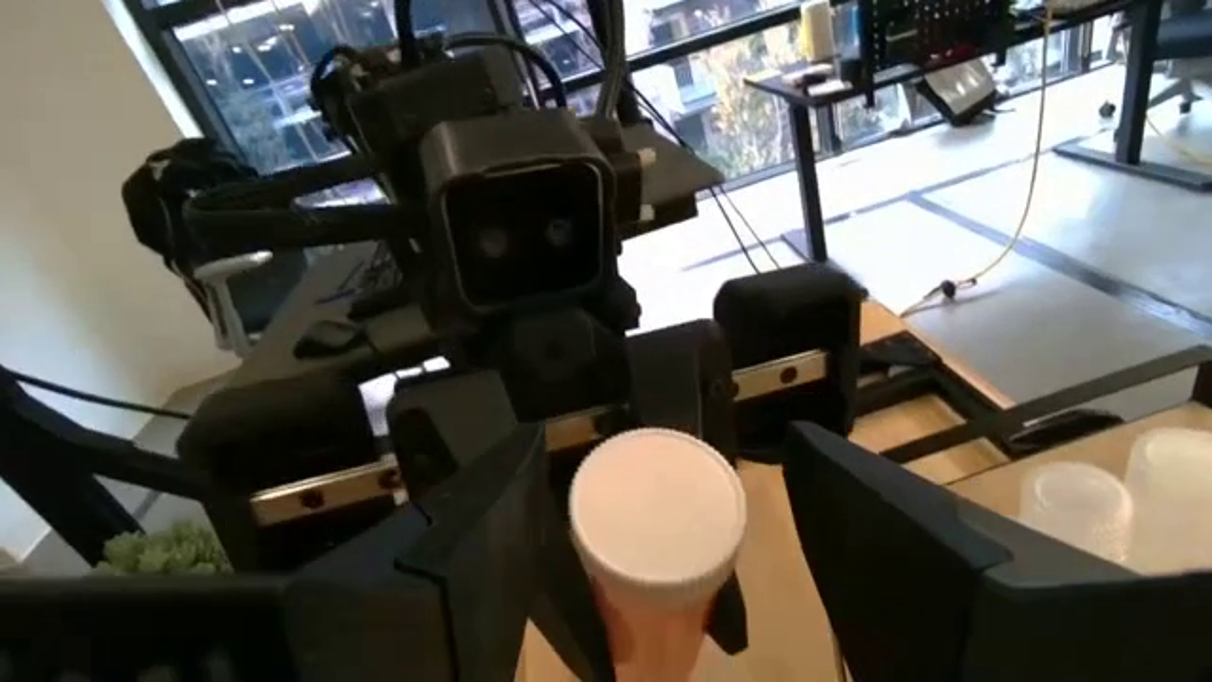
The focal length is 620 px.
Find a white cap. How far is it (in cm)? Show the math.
Position in the image: (656, 502)
Edges: (632, 590), (680, 433)
Span in pixels = sqrt((680 - 632)^2 + (590 - 433)^2) = 164 px
Physical span: about 2.4 cm
Distance = focal length * physical span / span in pixels = 620 * 2.4 / 164 = 9.1 cm
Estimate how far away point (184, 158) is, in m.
2.246
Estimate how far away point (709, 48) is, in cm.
329.0
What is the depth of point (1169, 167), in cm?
243.9
